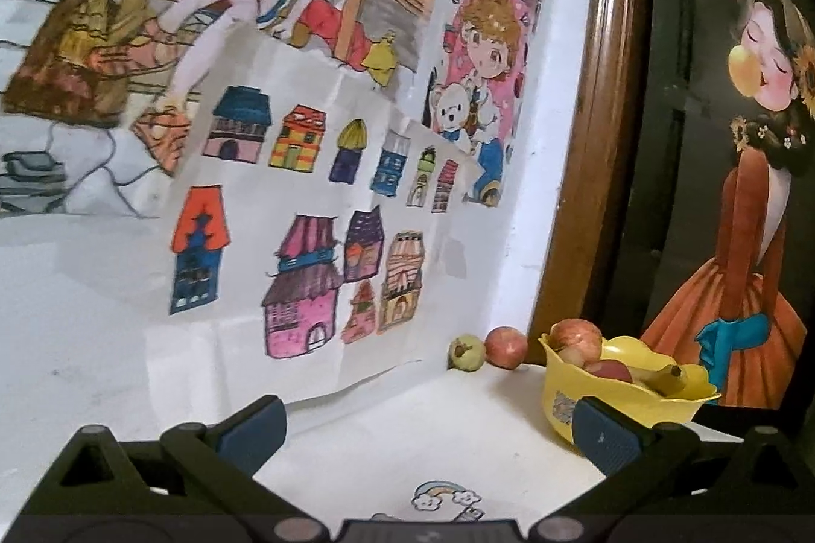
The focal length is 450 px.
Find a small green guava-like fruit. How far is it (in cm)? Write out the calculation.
Location: (467, 353)
Endpoints: (466, 334), (466, 371)
Span in pixels = 371 - 334 = 37 px
True span ≈ 5.2 cm
Distance = focal length * true span / span in pixels = 450 * 5.2 / 37 = 63.2 cm
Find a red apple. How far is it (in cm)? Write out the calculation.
Location: (507, 345)
Endpoints: (485, 340), (525, 354)
Span in pixels = sqrt((525 - 485)^2 + (354 - 340)^2) = 42 px
True span ≈ 6.5 cm
Distance = focal length * true span / span in pixels = 450 * 6.5 / 42 = 69.6 cm
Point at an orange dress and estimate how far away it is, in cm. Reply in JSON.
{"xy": [725, 288], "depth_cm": 87.9}
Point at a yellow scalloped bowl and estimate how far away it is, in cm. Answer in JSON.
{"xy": [567, 383], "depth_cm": 41.6}
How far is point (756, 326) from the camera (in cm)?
90.1
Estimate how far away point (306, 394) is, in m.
0.36
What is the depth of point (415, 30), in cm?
36.8
